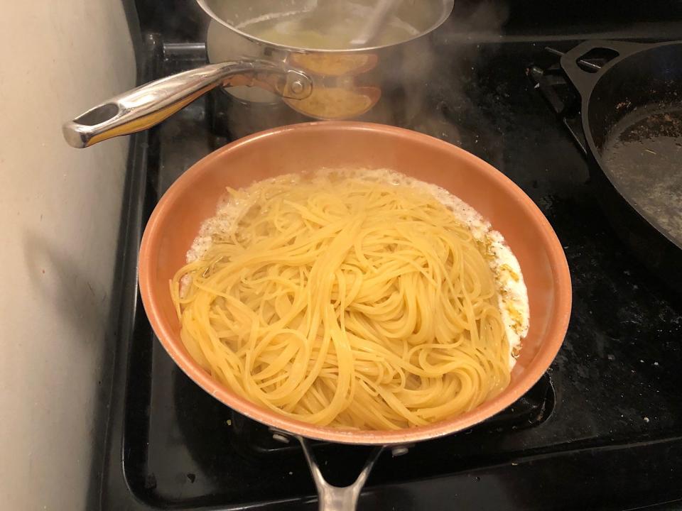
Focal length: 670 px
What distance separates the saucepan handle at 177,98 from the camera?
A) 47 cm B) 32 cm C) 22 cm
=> A
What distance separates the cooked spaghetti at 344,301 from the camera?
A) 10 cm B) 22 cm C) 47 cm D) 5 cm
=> C
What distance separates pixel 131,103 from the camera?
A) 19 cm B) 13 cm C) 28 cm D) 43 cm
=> D
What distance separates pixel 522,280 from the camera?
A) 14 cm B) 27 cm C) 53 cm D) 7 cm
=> C
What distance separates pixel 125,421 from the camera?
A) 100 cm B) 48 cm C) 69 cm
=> B
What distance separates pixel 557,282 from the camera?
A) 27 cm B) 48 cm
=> B
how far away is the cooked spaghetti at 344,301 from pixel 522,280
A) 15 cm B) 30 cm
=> A
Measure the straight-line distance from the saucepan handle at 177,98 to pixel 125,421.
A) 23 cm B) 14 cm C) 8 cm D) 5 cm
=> A
